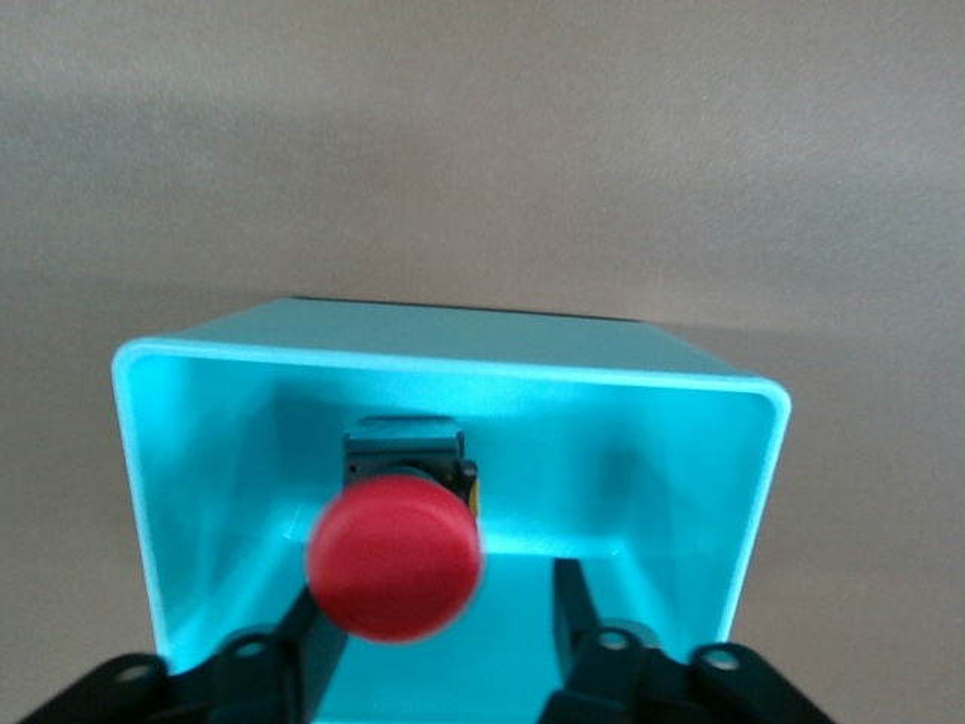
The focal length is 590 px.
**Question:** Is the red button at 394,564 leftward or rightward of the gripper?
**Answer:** left

